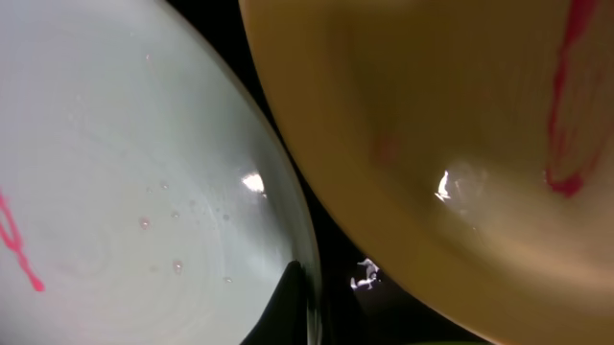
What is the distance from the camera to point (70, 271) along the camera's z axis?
108 millimetres

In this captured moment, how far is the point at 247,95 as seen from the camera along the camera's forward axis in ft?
0.253

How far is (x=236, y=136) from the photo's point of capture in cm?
8.1

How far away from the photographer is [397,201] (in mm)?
81

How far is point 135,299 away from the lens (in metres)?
0.109

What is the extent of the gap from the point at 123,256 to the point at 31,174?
37mm

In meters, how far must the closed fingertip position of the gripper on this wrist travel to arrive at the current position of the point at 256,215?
0.026

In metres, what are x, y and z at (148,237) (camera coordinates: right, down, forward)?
(-0.049, 0.021, 0.098)

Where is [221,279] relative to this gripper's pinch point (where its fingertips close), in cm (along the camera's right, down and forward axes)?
(-2.7, 0.0, 0.6)

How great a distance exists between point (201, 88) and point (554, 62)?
7.8 cm

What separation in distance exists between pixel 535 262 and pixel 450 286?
23 mm

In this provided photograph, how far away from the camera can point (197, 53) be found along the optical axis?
0.245 feet

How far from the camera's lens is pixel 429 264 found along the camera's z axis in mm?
82

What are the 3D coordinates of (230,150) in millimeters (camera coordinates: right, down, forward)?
(-20, -5, 83)

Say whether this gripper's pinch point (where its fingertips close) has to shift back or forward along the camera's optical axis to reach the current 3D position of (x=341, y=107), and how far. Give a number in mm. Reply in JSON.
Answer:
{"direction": "back", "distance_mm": 21}

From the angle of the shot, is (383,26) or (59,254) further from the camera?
(59,254)

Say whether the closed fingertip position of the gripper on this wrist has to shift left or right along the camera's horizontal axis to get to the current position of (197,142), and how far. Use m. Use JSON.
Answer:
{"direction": "left", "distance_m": 0.029}

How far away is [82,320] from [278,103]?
11.6 cm

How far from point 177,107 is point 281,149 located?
0.095 feet

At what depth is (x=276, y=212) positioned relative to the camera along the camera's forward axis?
0.288ft

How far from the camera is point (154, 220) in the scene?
3.74 inches

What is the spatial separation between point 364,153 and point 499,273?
0.163 ft

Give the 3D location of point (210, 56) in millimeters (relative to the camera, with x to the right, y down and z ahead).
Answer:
(-23, -28, 75)

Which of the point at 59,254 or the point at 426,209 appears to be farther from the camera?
the point at 59,254
